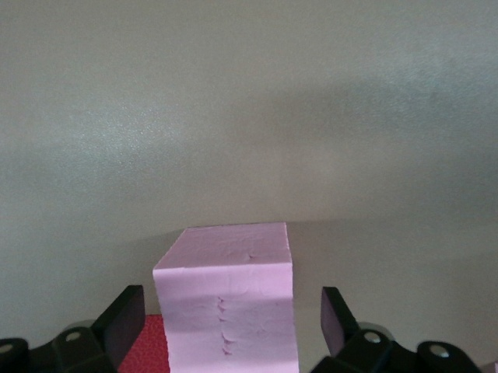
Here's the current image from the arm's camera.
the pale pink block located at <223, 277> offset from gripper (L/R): left 2 mm
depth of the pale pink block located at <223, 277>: 135 mm
